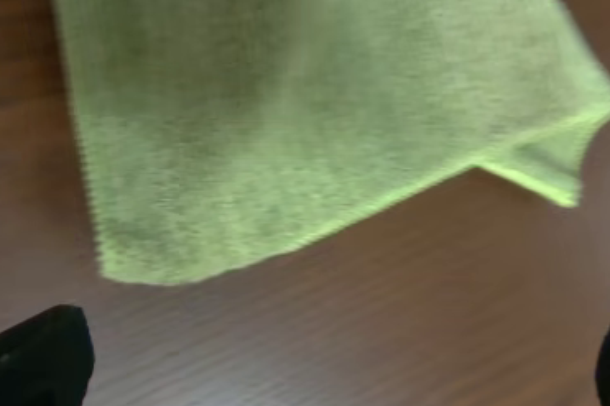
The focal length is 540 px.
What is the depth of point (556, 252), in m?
0.243
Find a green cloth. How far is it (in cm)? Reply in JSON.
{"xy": [328, 55], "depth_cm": 21.1}
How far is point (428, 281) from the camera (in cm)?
22.0
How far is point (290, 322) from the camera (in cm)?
20.0
